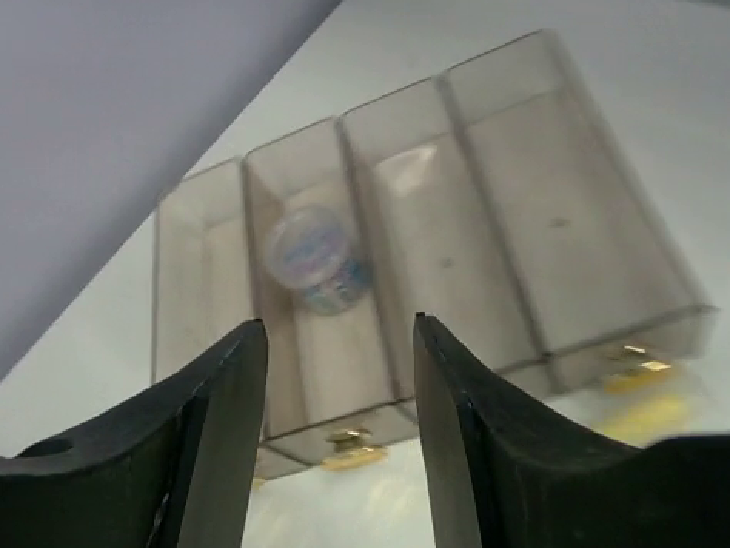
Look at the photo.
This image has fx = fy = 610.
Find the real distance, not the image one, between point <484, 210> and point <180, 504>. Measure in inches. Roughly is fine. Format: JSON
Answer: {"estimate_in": 14}
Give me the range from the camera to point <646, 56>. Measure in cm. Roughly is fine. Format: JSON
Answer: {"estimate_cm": 43}
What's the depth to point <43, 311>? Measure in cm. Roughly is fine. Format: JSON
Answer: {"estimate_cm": 55}
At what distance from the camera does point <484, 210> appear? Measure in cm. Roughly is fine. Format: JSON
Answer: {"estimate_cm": 42}
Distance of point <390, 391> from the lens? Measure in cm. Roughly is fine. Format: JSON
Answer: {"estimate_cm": 38}
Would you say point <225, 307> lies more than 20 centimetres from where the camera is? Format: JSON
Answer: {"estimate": true}
